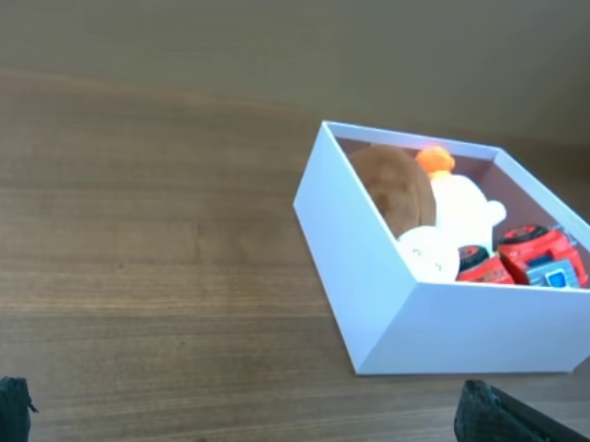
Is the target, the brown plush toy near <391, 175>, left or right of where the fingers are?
It's right for the brown plush toy near <391, 175>.
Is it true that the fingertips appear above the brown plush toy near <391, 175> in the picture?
No.
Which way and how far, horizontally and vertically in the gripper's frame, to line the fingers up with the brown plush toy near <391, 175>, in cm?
It's 11.1 cm to the right and 2.9 cm down in the gripper's frame.
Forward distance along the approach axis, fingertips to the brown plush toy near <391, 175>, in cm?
The brown plush toy near <391, 175>: 25.5 cm.
